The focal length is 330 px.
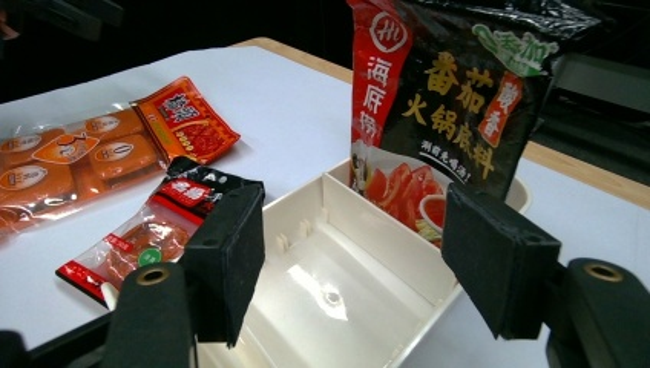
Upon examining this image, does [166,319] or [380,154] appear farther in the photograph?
[380,154]

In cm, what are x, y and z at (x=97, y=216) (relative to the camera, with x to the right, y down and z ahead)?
(-21.5, 3.2, 31.4)

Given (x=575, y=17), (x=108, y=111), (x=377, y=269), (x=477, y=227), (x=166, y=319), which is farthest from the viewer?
(x=108, y=111)

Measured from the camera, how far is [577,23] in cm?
11.1

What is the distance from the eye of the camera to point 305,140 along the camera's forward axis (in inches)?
16.20

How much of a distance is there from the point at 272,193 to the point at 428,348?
197 millimetres

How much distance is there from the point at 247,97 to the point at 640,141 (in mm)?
1972

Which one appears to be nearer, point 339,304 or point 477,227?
point 477,227

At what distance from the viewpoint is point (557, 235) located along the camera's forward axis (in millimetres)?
304

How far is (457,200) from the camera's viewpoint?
9.2 cm

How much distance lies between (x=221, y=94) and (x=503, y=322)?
0.494 m

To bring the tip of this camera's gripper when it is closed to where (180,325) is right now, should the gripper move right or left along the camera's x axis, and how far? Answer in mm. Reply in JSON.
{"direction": "left", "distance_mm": 32}

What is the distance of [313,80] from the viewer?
21.07 inches

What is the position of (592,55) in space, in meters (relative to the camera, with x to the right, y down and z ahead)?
(1.122, -0.535, 1.385)

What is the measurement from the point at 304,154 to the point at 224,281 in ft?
1.074

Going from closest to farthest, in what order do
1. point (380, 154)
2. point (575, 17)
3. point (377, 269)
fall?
point (575, 17) < point (380, 154) < point (377, 269)

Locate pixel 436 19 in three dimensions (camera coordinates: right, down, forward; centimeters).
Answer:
(5.5, -8.1, 16.2)

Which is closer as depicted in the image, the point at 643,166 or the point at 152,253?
the point at 152,253

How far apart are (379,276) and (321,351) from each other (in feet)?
0.243

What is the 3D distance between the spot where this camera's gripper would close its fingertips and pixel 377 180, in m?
0.147

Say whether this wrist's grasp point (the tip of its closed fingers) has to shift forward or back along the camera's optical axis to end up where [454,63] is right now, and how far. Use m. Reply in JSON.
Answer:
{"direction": "forward", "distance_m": 0.066}

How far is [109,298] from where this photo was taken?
0.151 m

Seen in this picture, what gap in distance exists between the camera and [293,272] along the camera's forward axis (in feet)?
0.883

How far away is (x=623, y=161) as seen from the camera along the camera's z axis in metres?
1.483

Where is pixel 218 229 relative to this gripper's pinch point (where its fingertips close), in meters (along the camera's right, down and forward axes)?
(-0.032, 0.004, -0.038)

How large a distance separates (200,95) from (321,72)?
0.720 feet

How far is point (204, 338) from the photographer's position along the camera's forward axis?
7.1 centimetres
